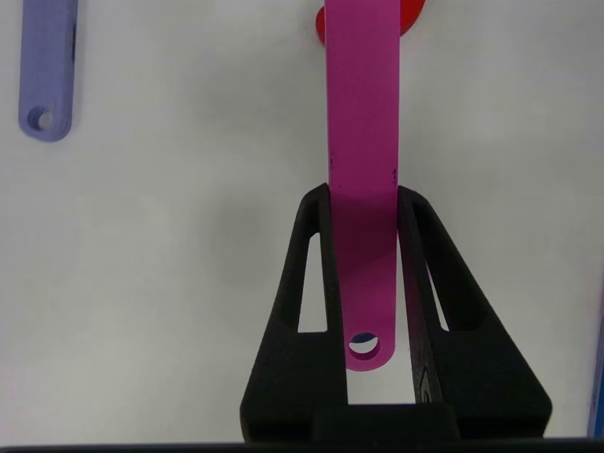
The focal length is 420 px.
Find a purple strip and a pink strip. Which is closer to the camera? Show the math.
Purple strip: pixel (48, 60), depth ≈ 17.3 cm
Pink strip: pixel (363, 118), depth ≈ 11.2 cm
Comparison: 11.2 < 17.3
Closer: pink strip
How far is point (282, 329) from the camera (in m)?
0.080
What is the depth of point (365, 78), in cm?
11.0
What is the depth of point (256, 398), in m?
0.068
